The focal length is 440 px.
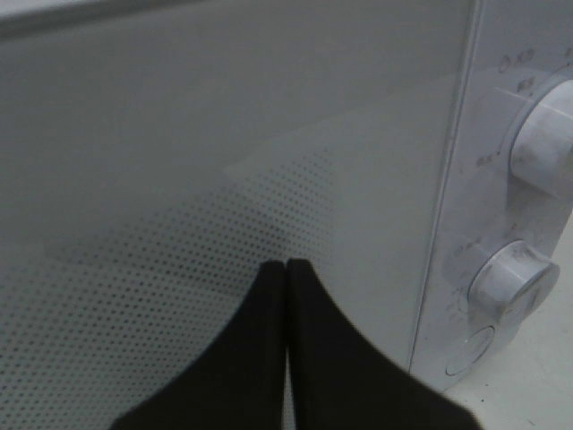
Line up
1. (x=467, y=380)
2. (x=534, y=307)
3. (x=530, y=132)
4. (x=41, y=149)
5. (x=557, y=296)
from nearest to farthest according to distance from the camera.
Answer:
(x=41, y=149)
(x=530, y=132)
(x=534, y=307)
(x=467, y=380)
(x=557, y=296)

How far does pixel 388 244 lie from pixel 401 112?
48 mm

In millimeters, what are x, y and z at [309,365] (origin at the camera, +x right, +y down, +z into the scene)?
(4, 28, 72)

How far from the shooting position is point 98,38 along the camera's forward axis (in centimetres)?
7.6

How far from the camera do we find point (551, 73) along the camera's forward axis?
14.4 cm

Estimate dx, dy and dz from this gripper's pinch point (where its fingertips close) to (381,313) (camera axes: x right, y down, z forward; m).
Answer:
(0.037, 0.013, 0.048)

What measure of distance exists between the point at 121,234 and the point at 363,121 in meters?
0.066

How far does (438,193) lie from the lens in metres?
0.149

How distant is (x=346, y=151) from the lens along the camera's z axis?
11.9 centimetres

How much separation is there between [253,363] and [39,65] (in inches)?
2.37

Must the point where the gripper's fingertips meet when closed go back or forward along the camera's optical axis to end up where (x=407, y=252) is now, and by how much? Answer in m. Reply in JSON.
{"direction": "forward", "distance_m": 0.037}

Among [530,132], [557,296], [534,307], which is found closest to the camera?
[530,132]

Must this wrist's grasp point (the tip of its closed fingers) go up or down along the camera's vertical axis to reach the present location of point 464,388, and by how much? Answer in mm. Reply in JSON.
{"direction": "down", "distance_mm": 83}

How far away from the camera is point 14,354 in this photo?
0.095 m

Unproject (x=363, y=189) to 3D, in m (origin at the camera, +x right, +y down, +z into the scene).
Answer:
(0.023, -0.002, 0.129)

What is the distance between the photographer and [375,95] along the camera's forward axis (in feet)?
0.375

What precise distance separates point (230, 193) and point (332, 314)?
0.037 m

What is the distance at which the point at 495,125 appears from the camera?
144 millimetres

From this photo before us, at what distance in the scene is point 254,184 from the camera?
0.352ft

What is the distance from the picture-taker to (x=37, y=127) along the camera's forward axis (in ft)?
0.254

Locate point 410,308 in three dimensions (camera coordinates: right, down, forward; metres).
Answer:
(0.050, 0.045, 0.178)

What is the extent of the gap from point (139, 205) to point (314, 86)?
0.157 feet

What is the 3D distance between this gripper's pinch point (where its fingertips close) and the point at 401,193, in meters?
0.053

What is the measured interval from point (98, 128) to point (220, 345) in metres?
0.046

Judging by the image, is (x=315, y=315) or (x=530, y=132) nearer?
(x=315, y=315)

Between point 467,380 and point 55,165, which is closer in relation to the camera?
point 55,165

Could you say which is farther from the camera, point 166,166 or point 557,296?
point 557,296
